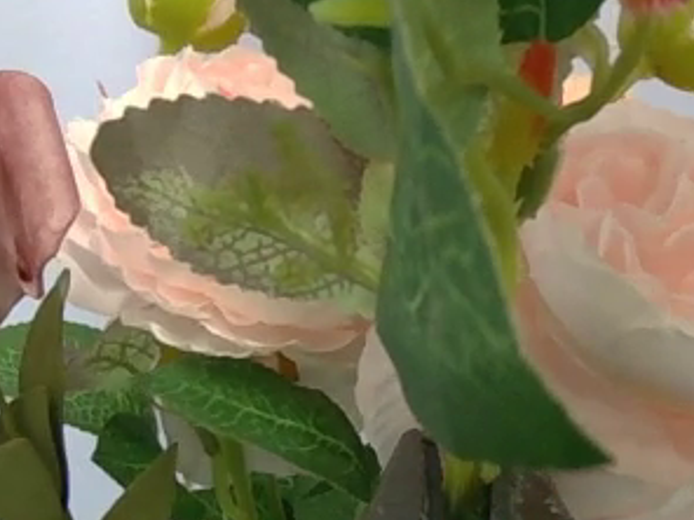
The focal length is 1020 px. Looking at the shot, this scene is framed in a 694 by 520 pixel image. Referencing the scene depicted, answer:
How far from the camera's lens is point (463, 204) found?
91 millimetres

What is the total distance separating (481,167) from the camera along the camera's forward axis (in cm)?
9.4

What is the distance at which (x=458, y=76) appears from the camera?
0.09m

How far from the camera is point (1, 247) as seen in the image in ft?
0.48

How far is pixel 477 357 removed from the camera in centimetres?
9.7

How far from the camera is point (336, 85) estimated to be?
9.9 centimetres

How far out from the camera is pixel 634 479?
4.76 inches

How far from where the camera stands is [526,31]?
0.306 feet

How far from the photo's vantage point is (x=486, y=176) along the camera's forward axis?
9.4 centimetres
